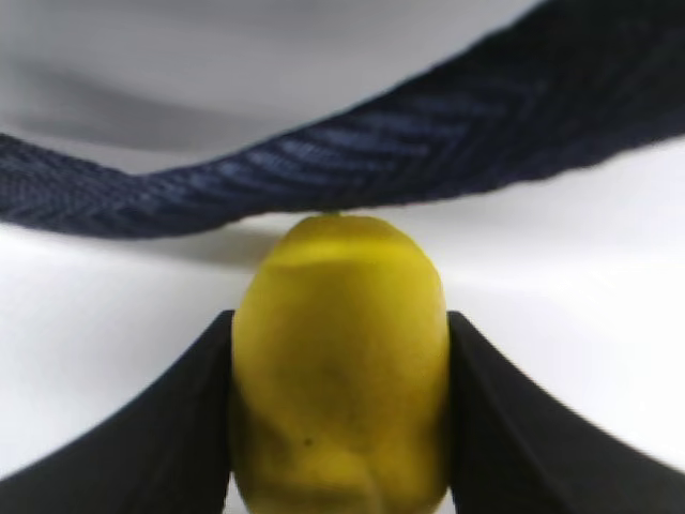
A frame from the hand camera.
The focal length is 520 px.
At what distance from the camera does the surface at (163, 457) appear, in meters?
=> 0.067 meters
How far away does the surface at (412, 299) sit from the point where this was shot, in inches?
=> 3.8 inches
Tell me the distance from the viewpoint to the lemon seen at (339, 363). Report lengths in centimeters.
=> 8.9 centimeters
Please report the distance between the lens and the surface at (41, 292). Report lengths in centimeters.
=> 11.4 centimeters
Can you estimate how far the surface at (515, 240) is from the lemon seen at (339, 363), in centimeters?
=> 7.3 centimeters
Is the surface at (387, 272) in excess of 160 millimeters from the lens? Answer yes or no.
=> No
